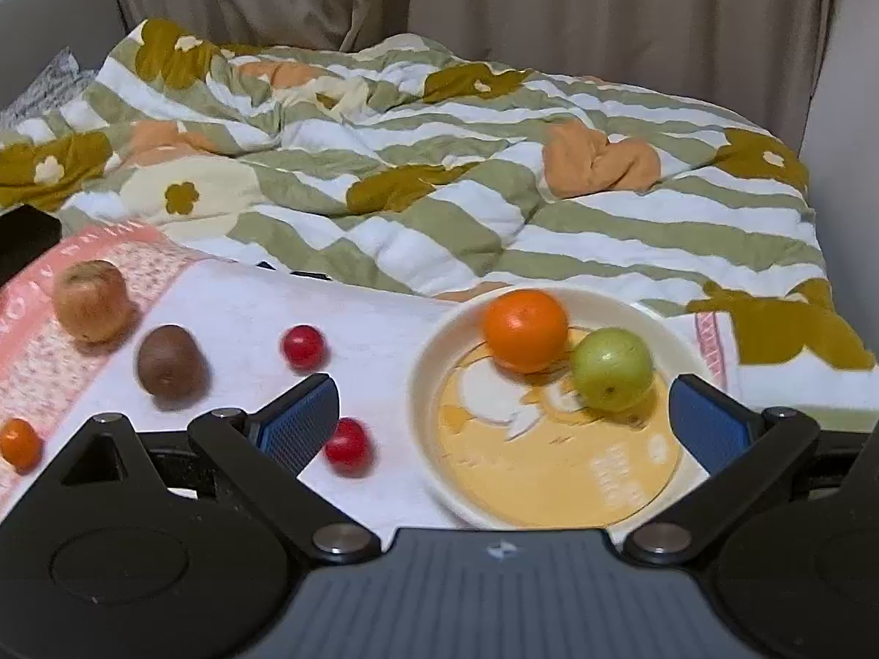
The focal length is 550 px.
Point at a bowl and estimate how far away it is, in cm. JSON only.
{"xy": [434, 379], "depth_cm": 35.0}
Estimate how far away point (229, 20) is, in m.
1.35
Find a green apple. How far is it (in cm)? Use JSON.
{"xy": [613, 370], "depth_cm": 32.2}
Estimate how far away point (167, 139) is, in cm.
93.3
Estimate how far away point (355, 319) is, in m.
0.41
